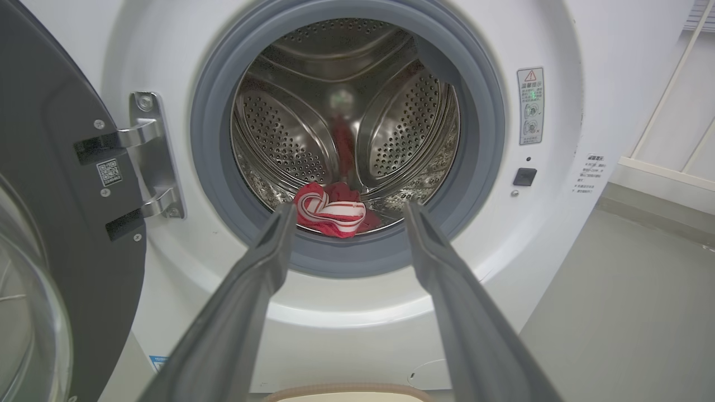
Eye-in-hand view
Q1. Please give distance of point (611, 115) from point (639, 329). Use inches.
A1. 31.1 inches

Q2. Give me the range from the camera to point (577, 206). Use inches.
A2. 13.0 inches

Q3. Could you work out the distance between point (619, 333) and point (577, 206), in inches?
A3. 25.9 inches

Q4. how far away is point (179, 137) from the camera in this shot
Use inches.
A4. 11.2 inches

